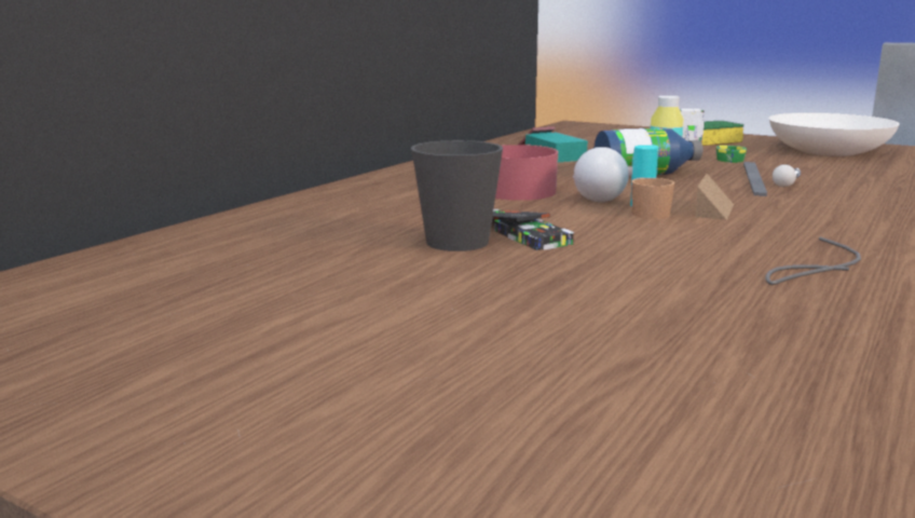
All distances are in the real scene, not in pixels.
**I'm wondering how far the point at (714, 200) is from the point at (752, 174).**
246 mm

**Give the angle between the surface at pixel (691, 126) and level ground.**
90°

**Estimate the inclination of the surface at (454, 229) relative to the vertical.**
8°

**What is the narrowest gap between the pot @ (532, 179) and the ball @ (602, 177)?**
30 mm

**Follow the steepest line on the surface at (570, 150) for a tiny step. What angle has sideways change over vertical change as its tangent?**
0°

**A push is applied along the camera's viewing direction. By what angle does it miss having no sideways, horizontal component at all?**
73°

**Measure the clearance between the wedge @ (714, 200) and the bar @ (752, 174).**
63 mm

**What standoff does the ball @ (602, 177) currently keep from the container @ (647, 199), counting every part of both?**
26 mm

